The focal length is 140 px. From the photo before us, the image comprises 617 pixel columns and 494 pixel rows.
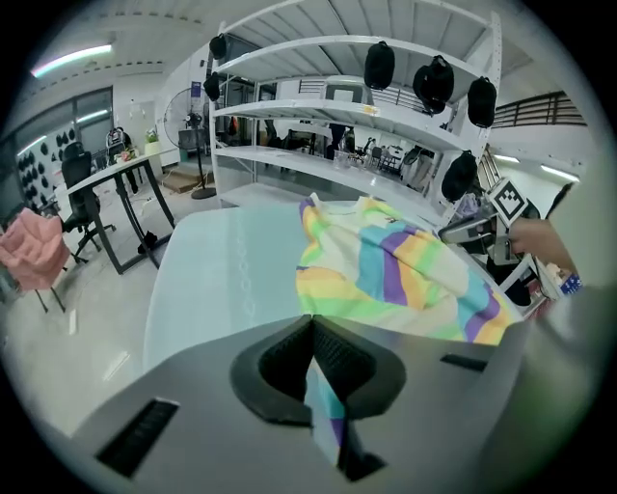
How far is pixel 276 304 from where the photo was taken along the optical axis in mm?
141

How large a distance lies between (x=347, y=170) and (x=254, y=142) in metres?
1.292

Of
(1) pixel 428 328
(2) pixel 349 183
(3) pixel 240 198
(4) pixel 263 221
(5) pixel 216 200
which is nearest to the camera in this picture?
(1) pixel 428 328

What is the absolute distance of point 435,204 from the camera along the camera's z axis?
80.6cm

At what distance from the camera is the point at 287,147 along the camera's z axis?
188.2 centimetres

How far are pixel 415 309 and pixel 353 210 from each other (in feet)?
0.775

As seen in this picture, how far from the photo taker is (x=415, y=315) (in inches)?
5.48

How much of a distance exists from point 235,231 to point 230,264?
0.072 metres

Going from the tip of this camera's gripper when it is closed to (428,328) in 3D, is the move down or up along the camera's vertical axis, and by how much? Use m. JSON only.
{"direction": "down", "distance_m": 0.042}

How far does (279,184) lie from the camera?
5.759 ft

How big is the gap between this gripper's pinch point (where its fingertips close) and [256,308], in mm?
65

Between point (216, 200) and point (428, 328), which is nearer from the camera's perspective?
point (428, 328)

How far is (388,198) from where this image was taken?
2.456 ft

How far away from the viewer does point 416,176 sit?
2.788m

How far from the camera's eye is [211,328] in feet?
0.354

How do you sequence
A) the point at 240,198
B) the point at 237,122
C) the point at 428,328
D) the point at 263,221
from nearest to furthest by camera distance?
the point at 428,328 < the point at 263,221 < the point at 240,198 < the point at 237,122

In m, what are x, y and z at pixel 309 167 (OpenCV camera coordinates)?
(0.006, -0.499, 0.863)

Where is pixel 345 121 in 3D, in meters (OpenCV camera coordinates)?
(0.314, -1.065, 1.000)

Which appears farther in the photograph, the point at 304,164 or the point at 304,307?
the point at 304,164

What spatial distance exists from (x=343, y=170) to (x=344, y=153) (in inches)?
7.07

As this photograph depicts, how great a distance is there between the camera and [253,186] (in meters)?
1.691

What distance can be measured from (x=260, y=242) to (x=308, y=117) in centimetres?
153.6

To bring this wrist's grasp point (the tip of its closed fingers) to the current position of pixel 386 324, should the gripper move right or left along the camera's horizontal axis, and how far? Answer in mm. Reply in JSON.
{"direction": "right", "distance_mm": 77}

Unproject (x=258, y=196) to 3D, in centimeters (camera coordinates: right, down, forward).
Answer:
(-54.7, -53.5, 149.3)

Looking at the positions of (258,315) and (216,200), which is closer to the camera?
(258,315)

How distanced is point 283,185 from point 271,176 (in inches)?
9.79

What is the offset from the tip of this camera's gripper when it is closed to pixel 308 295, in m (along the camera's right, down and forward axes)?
(-0.008, 0.001, 0.041)
